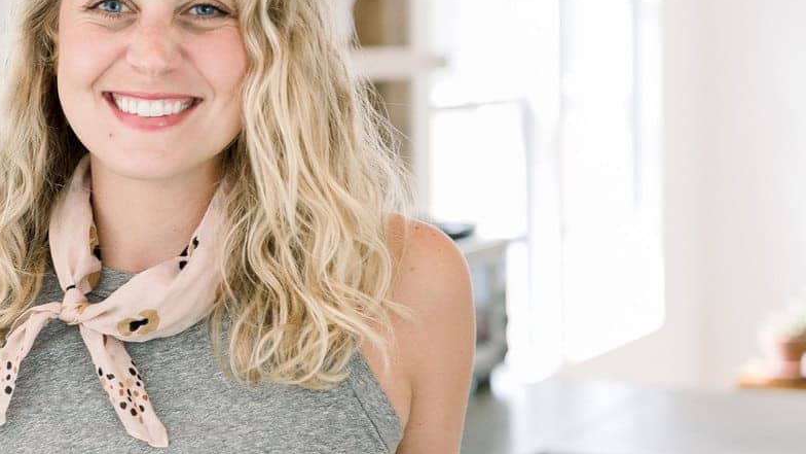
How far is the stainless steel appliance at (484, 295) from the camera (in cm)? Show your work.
Edges: (450, 223), (486, 389)
True size: about 33.5 cm
Size in the image = sqrt((486 - 450)^2 + (389 - 223)^2) = 170 px
Focal length: about 1750 px
Depth = focal length * true size / size in the image = 1750 * 33.5 / 170 = 344.9 cm
